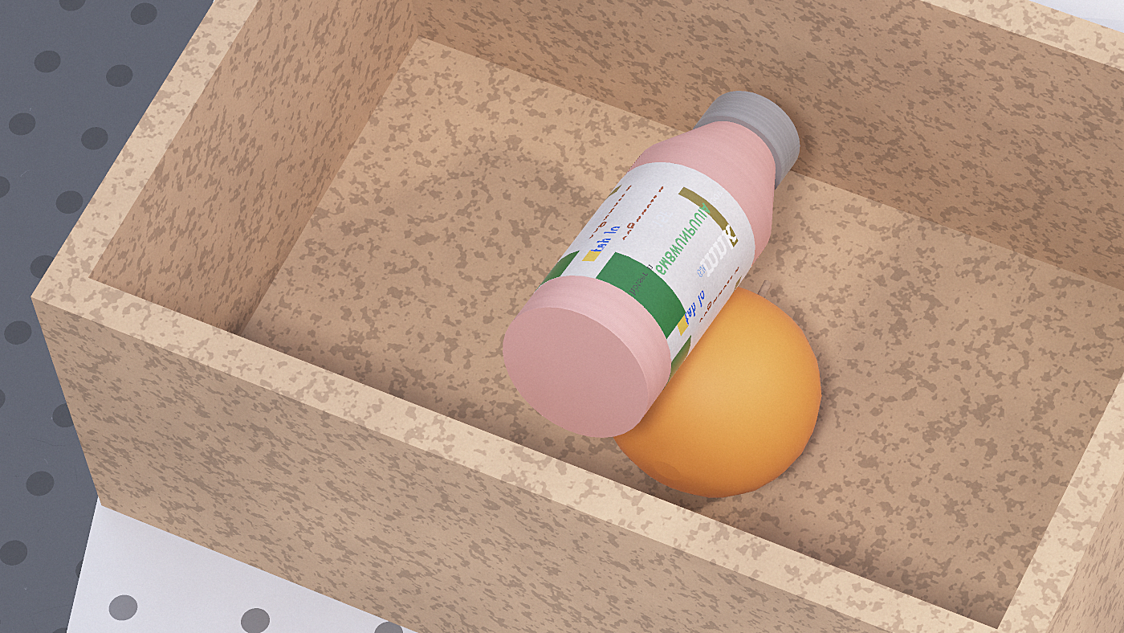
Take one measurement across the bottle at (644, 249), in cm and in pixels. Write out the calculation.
Actual size ≈ 4.5 cm
Endpoints: (594, 212), (722, 306)
Apparent size = sqrt((722 - 594)^2 + (306 - 212)^2) = 159 px
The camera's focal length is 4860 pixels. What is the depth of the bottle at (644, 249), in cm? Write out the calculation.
Distance from the camera = focal length * actual size / apparent size = 4860 * 4.5 / 159 = 137.5 cm
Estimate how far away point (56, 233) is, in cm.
260.2
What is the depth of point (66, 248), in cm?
136.4
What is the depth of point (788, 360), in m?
1.40
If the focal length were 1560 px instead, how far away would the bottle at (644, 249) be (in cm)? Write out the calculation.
Distance from the camera = focal length * actual size / apparent size = 1560 * 4.5 / 159 = 44.2 cm
